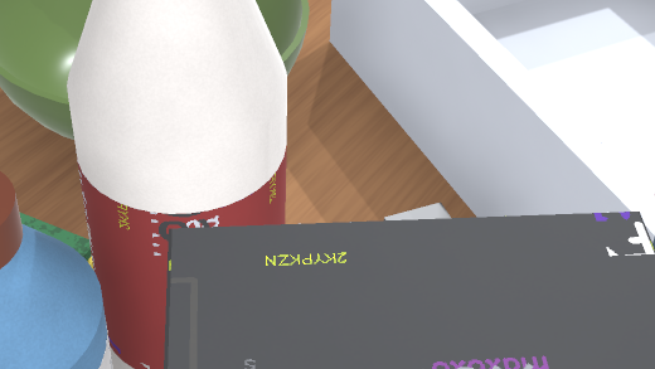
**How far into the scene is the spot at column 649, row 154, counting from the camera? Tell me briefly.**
About 0.50 metres from the camera.

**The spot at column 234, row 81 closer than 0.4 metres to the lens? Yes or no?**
yes

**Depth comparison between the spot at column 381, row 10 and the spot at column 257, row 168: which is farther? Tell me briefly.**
The more distant is the spot at column 381, row 10.

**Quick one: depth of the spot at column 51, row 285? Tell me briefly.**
Roughly 0.29 metres from the viewpoint.

